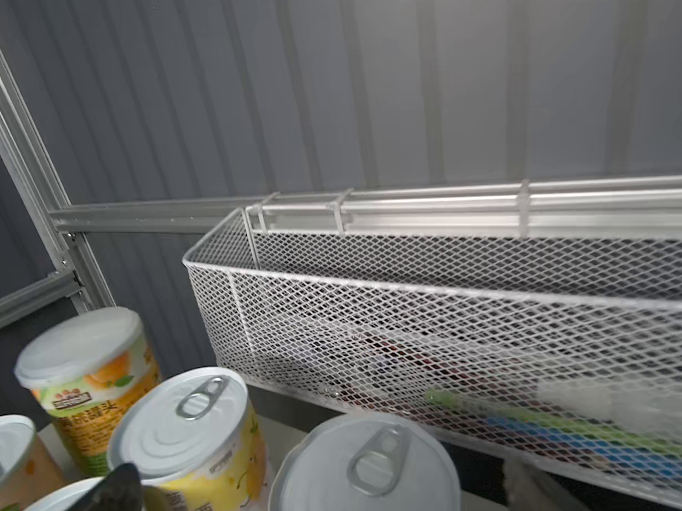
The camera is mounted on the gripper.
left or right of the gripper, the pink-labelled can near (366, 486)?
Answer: The pink-labelled can near (366, 486)? right.
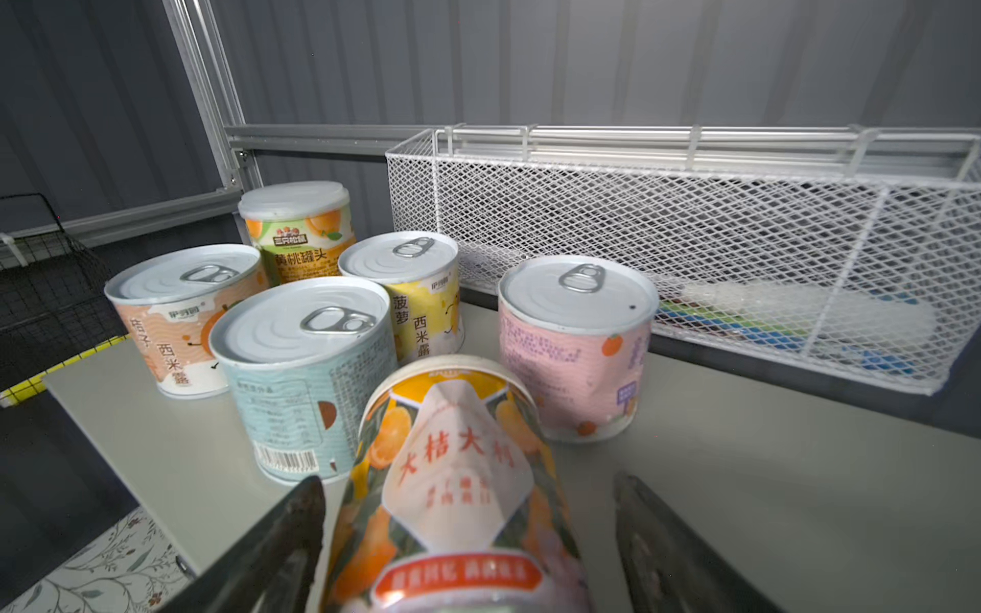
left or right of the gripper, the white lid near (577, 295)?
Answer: The white lid near (577, 295)? right.
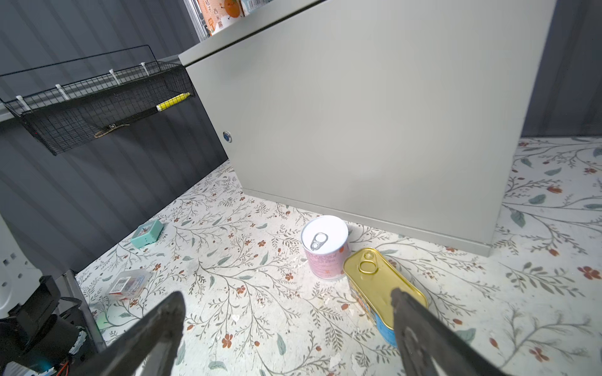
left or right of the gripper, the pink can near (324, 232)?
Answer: The pink can near (324, 232)? right.
